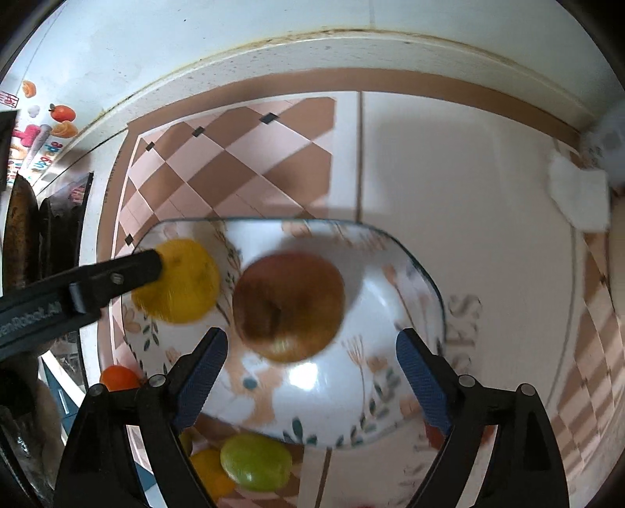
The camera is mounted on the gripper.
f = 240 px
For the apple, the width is six centimetres.
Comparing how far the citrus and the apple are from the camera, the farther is the citrus.
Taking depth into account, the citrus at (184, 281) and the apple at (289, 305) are seven centimetres apart.
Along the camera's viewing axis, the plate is thirteen centimetres out.
